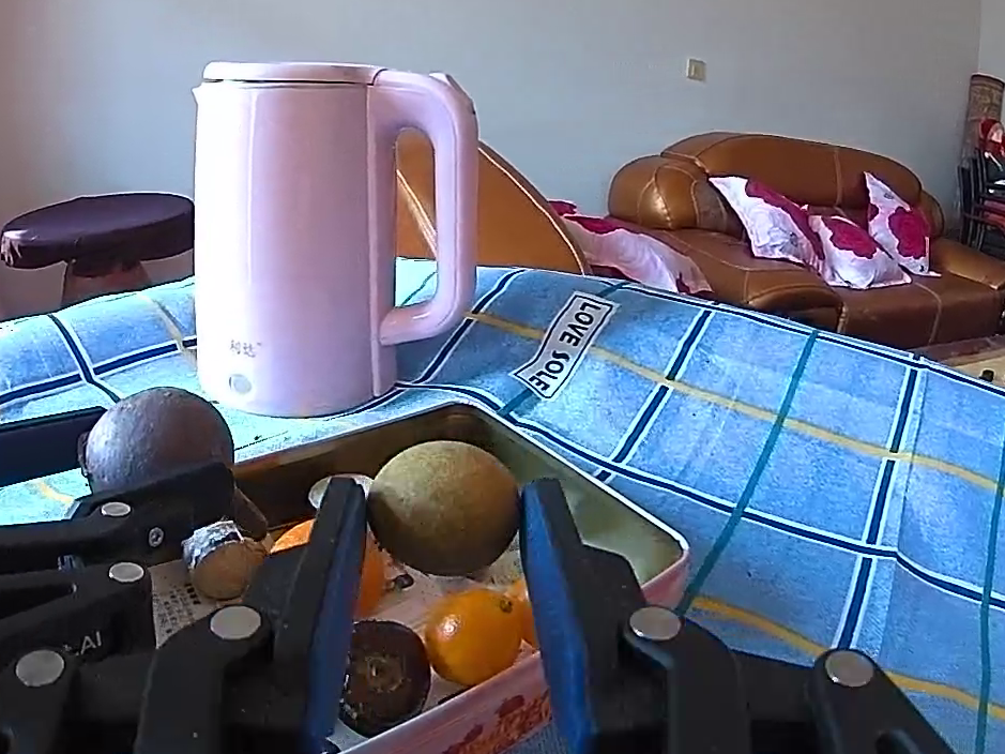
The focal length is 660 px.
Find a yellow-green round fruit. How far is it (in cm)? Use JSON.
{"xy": [443, 504], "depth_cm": 11.5}
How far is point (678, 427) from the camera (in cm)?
37.8
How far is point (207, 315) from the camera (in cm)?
40.6
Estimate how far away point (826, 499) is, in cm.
31.1
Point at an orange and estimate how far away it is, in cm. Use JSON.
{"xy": [473, 635], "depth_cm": 20.4}
